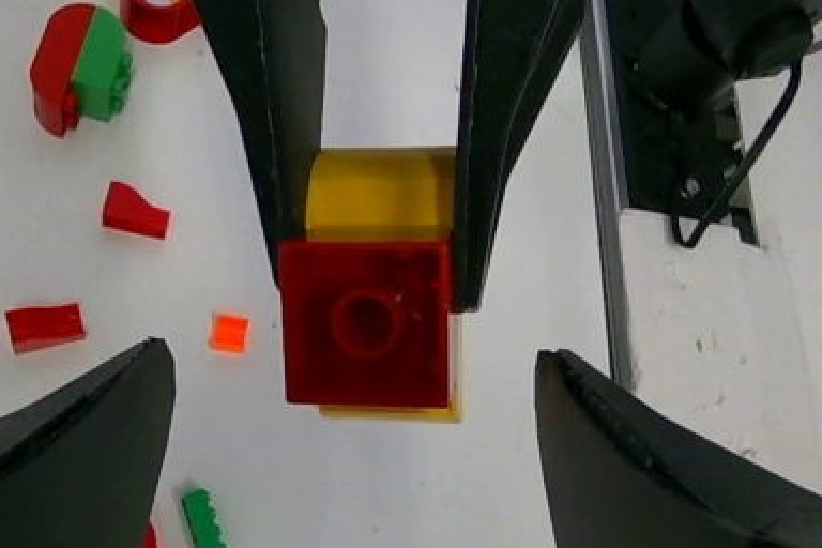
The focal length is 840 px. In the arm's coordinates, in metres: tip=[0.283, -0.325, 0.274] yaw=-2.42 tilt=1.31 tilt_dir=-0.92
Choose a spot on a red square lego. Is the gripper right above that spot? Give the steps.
Red square lego: at (367, 307)
Spot straight below the gripper: (335, 382)
Gap right in the picture ≈ 0.005 m
Gap up in the picture ≈ 0.013 m
Picture right, in the arm's axes = (cos(yaw), sin(yaw)) = (cos(-2.42), sin(-2.42)) = (-0.751, -0.661)
Picture up, in the arm's axes = (-sin(yaw), cos(yaw)) = (0.661, -0.751)
Move = gap right · picture right + gap up · picture up = 0.005 · (-0.751, -0.661) + 0.013 · (0.661, -0.751) = (0.005, -0.013) m
Goal = tip + move = (0.283, -0.325) + (0.005, -0.013) = (0.288, -0.338) m
Distance to move = √(0.005² + (-0.013)²) = 0.014 m
Lined up (within 0.02 m)? 0.014 < 0.02, so yes
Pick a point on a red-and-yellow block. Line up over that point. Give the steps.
Red-and-yellow block: at (371, 193)
Spot straight below the gripper: (335, 382)
Gap right in the picture ≈ 0.007 m
Gap up in the picture ≈ 0.041 m
Picture right, in the arm's axes = (cos(yaw), sin(yaw)) = (cos(-2.42), sin(-2.42)) = (-0.751, -0.661)
Picture up, in the arm's axes = (-sin(yaw), cos(yaw)) = (0.661, -0.751)
Move = gap right · picture right + gap up · picture up = 0.007 · (-0.751, -0.661) + 0.041 · (0.661, -0.751) = (0.022, -0.035) m
Goal = tip + move = (0.283, -0.325) + (0.022, -0.035) = (0.305, -0.360) m
Distance to move = √(0.022² + (-0.035)²) = 0.041 m
Lined up before moving (within 0.02 m)? 0.041 ≥ 0.02, so no
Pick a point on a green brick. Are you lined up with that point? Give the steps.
Green brick: at (99, 82)
Spot straight below the gripper: (335, 382)
Gap right in the picture ≈ -0.077 m
Gap up in the picture ≈ 0.203 m
Picture right, in the arm's axes = (cos(yaw), sin(yaw)) = (cos(-2.42), sin(-2.42)) = (-0.751, -0.661)
Picture up, in the arm's axes = (-sin(yaw), cos(yaw)) = (0.661, -0.751)
Move = gap right · picture right + gap up · picture up = -0.077 · (-0.751, -0.661) + 0.203 · (0.661, -0.751) = (0.192, -0.102) m
Goal = tip + move = (0.283, -0.325) + (0.192, -0.102) = (0.475, -0.427) m
Distance to move = √(0.192² + (-0.102)²) = 0.217 m
Lined up (within 0.02 m)? 0.217 ≥ 0.02, so no
